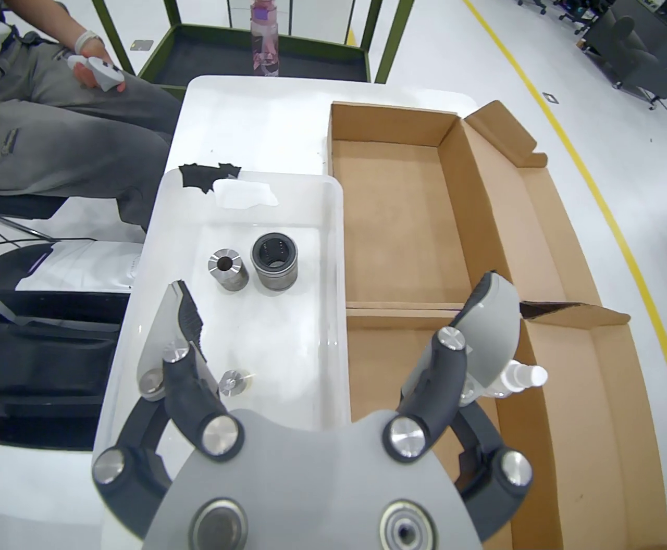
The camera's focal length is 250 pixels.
Estimate how far from the lens the small metal bushing at pixel (228, 269) is. Roughly is fine. Write numbers in words. Answer: Thirty centimetres
From the spot at pixel (236, 383), how far is the small metal bushing at pixel (228, 269)? Roughly is fine. Write numbers in words. Answer: Thirteen centimetres
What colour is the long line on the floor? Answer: The line on the floor is yellow.
Which would the camera see as farther away: the spot at pixel (520, 376) or the spot at pixel (236, 383)? Answer: The spot at pixel (236, 383)
which one closer to camera, the point at (218, 287) or the point at (116, 235)? Answer: The point at (218, 287)
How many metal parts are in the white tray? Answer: There are three metal parts in the white tray.
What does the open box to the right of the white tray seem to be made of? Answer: It seems to be made of cardboard.
